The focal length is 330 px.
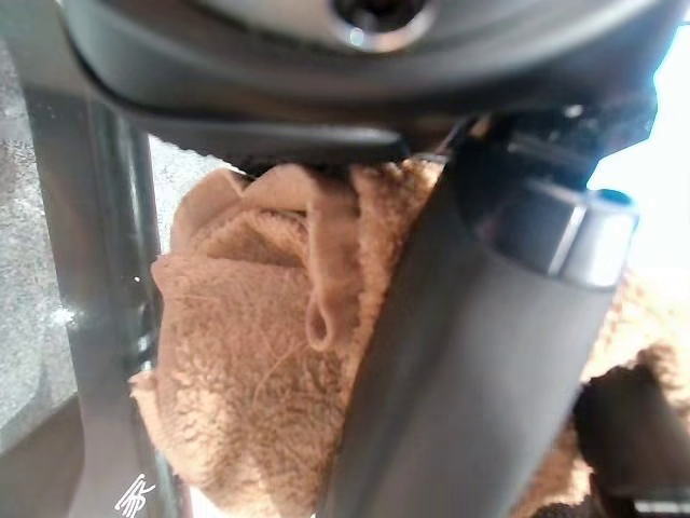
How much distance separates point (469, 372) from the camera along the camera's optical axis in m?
0.06

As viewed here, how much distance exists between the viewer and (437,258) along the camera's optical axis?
0.206 ft

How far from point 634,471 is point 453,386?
4.4 cm

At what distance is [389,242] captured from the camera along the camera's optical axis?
0.07 metres

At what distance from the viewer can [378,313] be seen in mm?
73

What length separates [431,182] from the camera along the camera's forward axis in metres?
0.07

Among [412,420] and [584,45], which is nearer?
[584,45]

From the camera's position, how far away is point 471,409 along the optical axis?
0.203 ft

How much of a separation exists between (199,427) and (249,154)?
2.45 inches

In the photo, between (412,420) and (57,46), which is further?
(57,46)

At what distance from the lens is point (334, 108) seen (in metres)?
0.05

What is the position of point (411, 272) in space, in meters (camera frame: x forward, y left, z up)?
(0.066, -0.011, 0.000)

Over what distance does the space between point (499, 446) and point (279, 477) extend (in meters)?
0.05

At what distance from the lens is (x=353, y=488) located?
75 mm

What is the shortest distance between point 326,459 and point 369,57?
0.08 meters

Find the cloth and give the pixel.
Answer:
(248, 366)

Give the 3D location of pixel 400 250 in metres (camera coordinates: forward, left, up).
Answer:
(0.070, -0.009, 0.005)

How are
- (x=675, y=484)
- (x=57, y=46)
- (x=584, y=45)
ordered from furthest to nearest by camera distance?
(x=57, y=46)
(x=675, y=484)
(x=584, y=45)
